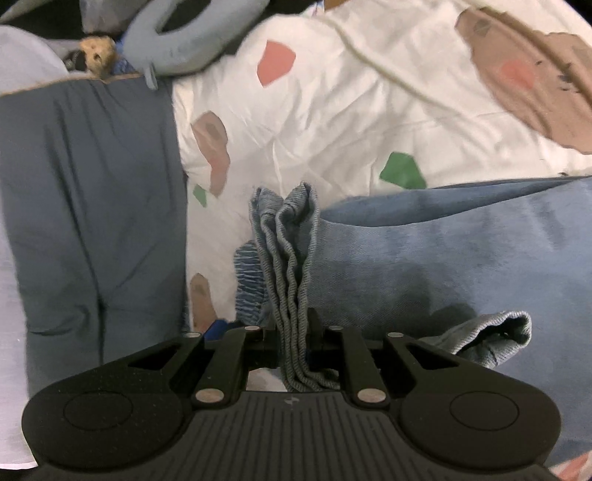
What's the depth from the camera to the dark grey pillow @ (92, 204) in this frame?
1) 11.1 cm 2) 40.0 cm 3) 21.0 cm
2)
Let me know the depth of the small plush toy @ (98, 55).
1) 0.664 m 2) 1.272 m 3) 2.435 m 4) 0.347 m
4)
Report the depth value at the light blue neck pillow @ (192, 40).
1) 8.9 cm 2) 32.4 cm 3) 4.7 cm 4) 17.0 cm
2)
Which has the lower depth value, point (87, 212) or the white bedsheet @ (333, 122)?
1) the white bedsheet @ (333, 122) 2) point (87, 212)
1)
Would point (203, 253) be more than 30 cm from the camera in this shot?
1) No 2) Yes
2)
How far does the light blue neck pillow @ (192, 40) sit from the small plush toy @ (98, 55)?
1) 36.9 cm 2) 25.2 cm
2)
